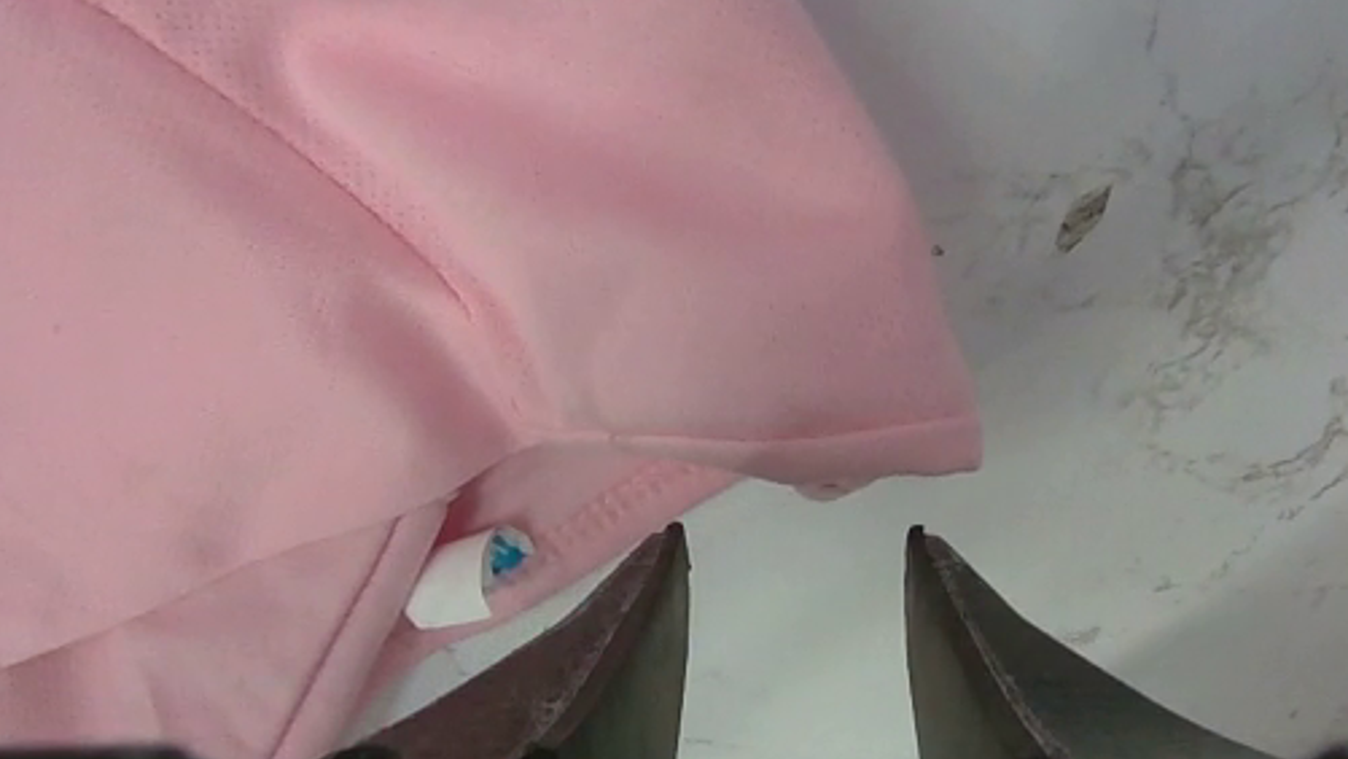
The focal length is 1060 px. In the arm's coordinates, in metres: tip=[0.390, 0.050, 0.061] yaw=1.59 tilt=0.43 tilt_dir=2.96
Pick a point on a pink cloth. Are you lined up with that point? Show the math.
Pink cloth: at (421, 187)
Where the gripper would land: (771, 416)
Offset right in the picture ≈ -0.053 m
Offset up in the picture ≈ 0.047 m
Picture right, in the arm's axes = (cos(yaw), sin(yaw)) = (cos(1.59), sin(1.59)) = (-0.019, 1.000)
Picture up, in the arm's axes = (-sin(yaw), cos(yaw)) = (-1.000, -0.019)
Move = offset right × picture right + offset up × picture up = -0.053 × (-0.019, 1.000) + 0.047 × (-1.000, -0.019) = (-0.046, -0.054) m
Target = tip + move = (0.390, 0.050) + (-0.046, -0.054) = (0.344, -0.004) m
Length of the move = √((-0.046)² + (-0.054)²) = 0.071 m
Lined up (within 0.02 m)? 0.071 ≥ 0.02, so no
